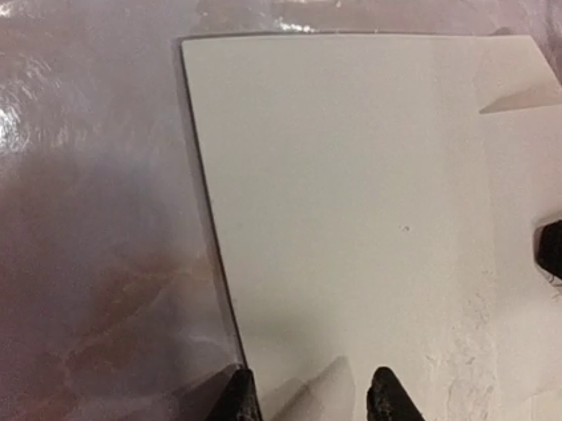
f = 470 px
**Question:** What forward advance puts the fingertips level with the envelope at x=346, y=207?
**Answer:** 1.3 inches.

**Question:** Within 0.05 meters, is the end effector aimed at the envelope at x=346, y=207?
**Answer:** Yes.

